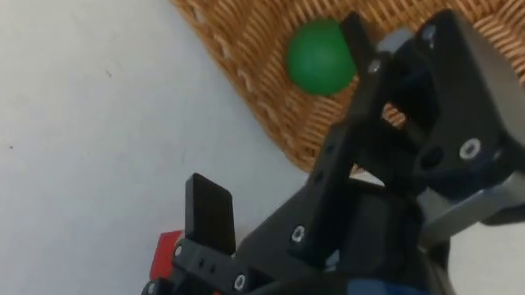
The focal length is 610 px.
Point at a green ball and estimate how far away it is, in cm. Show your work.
Pixel: (319, 63)
Edges: (304, 25), (330, 93)
Size in pixels = sqrt((330 - 304)^2 + (93 - 25)^2) = 73 px
Real size: about 4.3 cm
Depth = focal length * real size / size in pixels = 610 * 4.3 / 73 = 35.9 cm
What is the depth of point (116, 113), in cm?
45.2
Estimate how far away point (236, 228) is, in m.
0.51
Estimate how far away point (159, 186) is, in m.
0.49
